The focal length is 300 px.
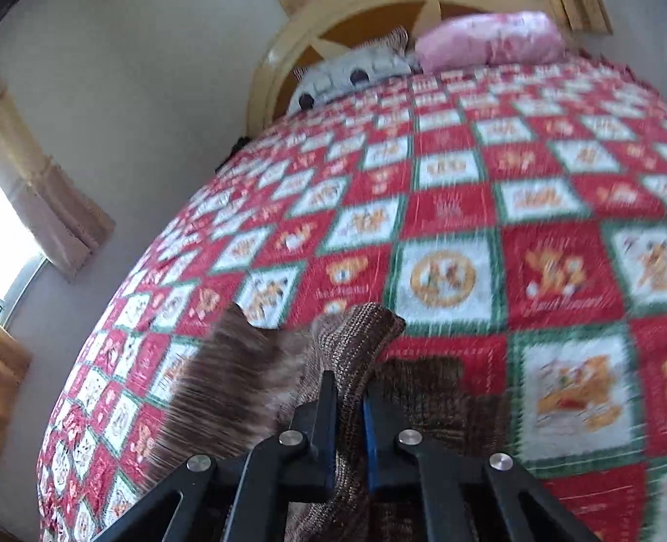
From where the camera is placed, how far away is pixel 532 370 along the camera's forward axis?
14.0cm

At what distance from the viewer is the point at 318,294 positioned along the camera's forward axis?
10.62 inches

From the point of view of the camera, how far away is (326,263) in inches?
11.63

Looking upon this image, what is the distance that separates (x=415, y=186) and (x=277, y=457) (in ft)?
1.072

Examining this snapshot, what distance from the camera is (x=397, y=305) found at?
0.220m

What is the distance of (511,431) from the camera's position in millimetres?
122

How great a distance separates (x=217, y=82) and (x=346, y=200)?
168.5 cm

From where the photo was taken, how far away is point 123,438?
0.856ft

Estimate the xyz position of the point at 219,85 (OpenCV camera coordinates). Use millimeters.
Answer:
(-699, -1151, 1476)

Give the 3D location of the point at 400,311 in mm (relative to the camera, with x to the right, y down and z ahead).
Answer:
(50, 30, 216)

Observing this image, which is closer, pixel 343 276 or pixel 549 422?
pixel 549 422

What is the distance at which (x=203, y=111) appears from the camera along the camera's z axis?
63.87 inches

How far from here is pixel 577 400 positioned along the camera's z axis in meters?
0.112

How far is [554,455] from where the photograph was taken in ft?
0.326

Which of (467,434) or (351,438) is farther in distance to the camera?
(467,434)

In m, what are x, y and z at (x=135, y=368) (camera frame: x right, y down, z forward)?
(-0.295, 0.134, 0.354)

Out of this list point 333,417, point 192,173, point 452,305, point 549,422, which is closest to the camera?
point 333,417

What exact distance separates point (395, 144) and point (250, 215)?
0.273 m

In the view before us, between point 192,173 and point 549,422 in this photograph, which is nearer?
point 549,422

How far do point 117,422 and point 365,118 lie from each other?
2.555 ft

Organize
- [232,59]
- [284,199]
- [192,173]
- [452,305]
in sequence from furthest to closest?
[192,173] > [232,59] > [284,199] > [452,305]

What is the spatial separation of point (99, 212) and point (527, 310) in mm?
1751

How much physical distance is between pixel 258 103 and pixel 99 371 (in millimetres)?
1590
